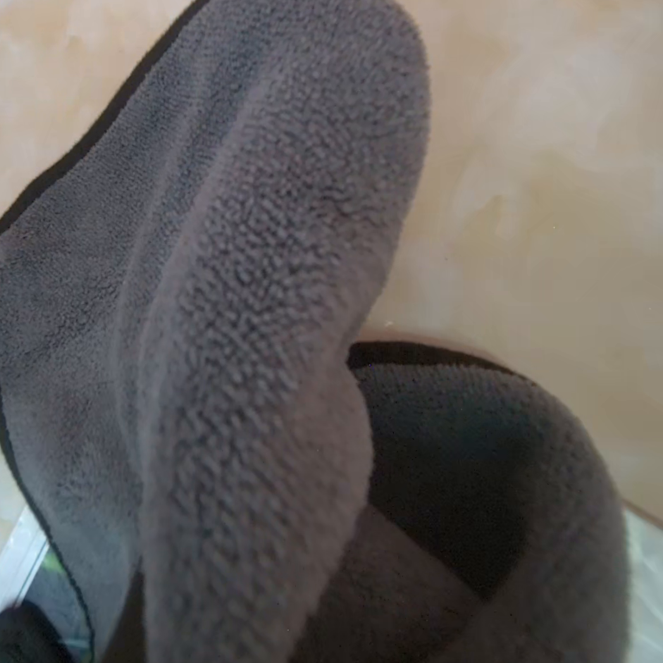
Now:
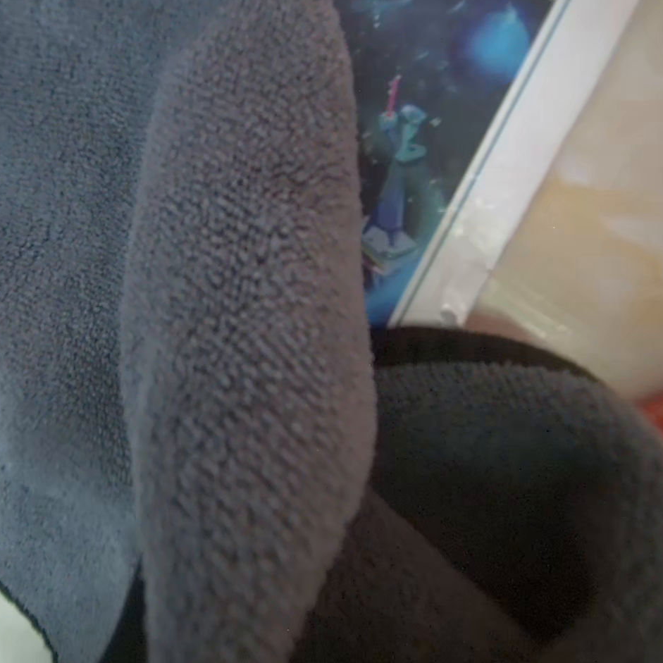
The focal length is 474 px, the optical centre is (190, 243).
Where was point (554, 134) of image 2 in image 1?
out of view
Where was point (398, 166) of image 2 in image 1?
out of view
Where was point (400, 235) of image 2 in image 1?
out of view
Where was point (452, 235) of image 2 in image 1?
out of view
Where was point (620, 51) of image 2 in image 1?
out of view
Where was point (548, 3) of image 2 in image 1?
out of view
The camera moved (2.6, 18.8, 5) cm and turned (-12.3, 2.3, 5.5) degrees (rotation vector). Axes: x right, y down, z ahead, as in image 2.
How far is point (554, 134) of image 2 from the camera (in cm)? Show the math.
Same point in image 1: out of view, so can't triangulate
Estimated depth ≈ 10.3 cm
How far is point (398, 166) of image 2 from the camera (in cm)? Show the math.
Same point in image 1: out of view, so can't triangulate
Estimated depth ≈ 11.0 cm
